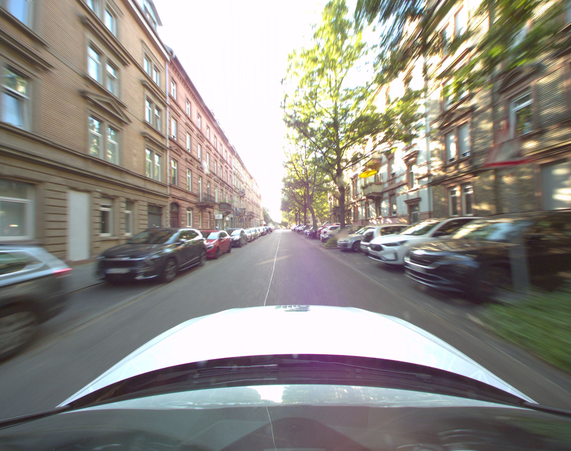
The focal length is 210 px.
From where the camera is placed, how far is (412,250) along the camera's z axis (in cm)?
494

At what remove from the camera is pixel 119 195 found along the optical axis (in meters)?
11.5

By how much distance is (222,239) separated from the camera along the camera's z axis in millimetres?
11879

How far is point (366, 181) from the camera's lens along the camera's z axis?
28.4m

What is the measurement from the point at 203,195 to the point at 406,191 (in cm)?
2068

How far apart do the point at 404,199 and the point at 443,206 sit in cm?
474

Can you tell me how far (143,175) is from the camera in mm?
13826

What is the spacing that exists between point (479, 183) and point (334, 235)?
8.95 metres

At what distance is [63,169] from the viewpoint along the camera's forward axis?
846cm

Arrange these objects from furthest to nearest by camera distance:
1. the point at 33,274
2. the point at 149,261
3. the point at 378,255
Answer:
the point at 378,255 → the point at 149,261 → the point at 33,274

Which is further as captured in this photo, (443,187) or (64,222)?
(443,187)

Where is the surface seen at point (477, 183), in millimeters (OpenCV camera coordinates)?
(10518, -2222, 11967)

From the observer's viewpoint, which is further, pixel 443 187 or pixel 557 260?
pixel 443 187

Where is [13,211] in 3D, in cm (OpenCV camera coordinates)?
(-964, -43, 746)

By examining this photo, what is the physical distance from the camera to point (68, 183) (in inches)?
342

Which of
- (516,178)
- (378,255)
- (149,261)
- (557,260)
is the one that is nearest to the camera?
(557,260)

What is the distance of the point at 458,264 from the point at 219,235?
35.3ft

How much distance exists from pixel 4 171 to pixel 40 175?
102 cm

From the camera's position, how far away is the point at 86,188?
9523 mm

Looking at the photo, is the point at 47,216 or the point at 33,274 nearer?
the point at 33,274

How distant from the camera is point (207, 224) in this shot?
25.0 m

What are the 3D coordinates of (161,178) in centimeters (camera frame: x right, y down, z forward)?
(-952, -335, 1586)

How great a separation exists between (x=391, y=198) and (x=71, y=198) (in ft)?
77.6
